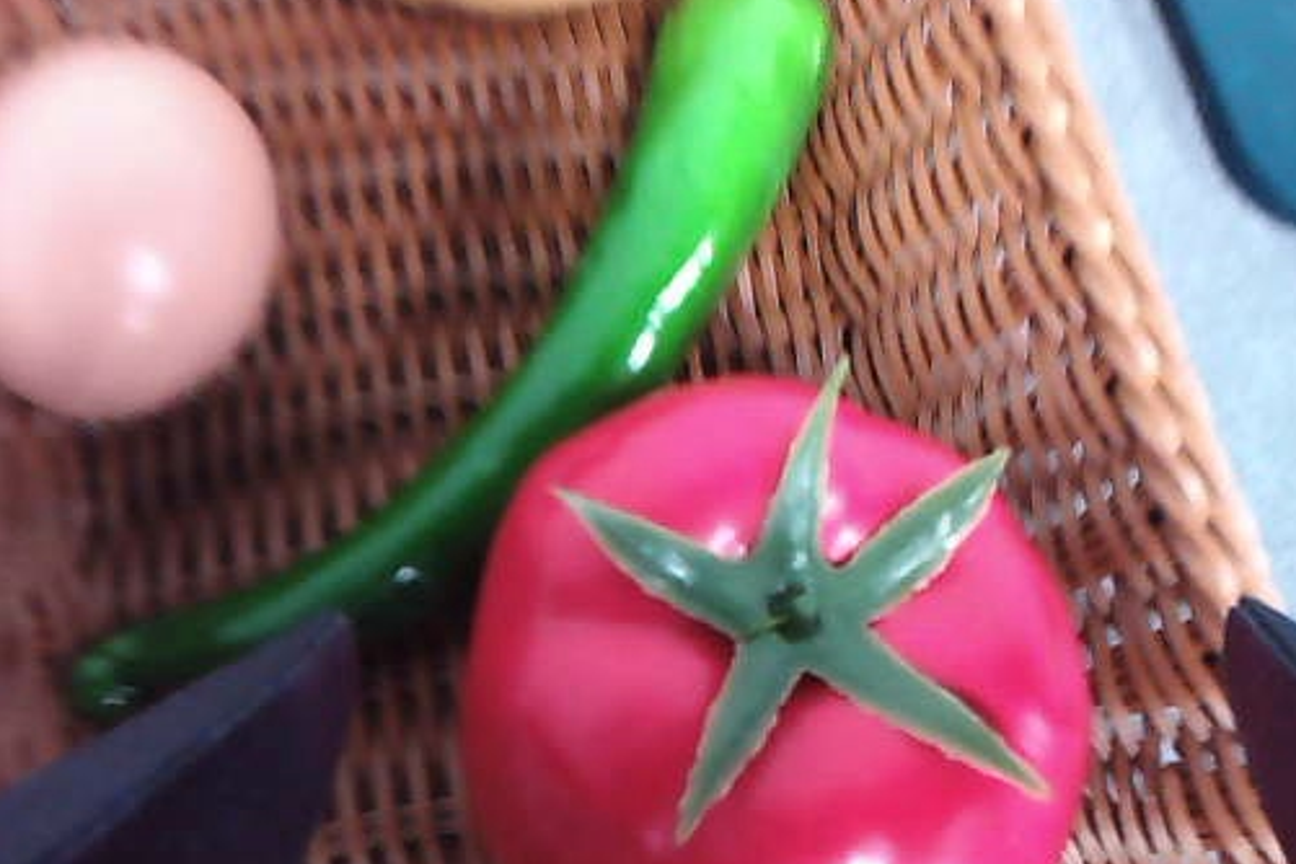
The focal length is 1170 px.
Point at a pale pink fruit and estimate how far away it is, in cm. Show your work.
Pixel: (107, 228)
Endpoints: (116, 40), (116, 420)
Size in pixels = 420 - 40 = 380 px
Real size ~ 5.6 cm
Depth = focal length * real size / size in pixels = 1170 * 5.6 / 380 = 17.2 cm
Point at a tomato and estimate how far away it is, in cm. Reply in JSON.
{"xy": [779, 679], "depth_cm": 12.9}
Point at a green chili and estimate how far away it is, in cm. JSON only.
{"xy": [648, 249], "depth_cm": 18.7}
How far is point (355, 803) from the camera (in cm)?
18.3
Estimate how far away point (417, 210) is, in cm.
21.5
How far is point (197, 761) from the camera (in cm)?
9.4
